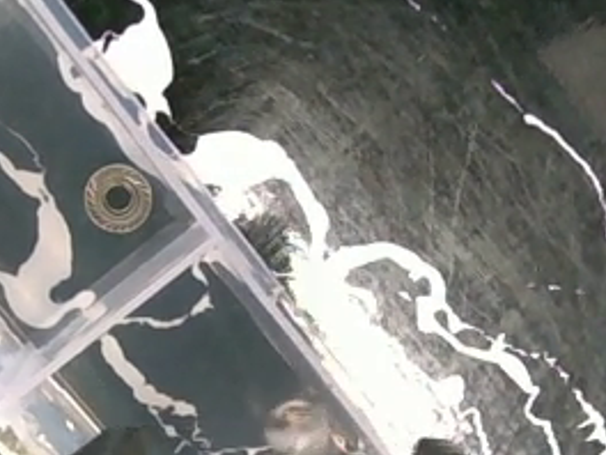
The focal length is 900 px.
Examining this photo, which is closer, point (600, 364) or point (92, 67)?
point (92, 67)

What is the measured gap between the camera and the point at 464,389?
7.94 inches

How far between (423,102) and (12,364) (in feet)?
0.338

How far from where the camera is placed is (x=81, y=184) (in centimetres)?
18.5

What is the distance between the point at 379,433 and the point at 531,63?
8.7 cm

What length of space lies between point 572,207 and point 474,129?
29mm

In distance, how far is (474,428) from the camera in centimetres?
20.2

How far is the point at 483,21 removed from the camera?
19.7 cm

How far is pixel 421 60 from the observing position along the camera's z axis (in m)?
0.195

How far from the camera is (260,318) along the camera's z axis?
193 millimetres

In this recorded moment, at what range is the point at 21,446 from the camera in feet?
0.607

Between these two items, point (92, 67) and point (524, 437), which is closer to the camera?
point (92, 67)

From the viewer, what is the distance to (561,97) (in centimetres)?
20.1

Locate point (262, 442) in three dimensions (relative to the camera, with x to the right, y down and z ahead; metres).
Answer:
(-0.009, 0.048, 0.194)

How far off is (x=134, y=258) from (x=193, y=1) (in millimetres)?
53

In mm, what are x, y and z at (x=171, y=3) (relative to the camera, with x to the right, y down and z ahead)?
(-27, -44, 186)

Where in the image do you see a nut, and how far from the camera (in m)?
[113,198], 0.186 m
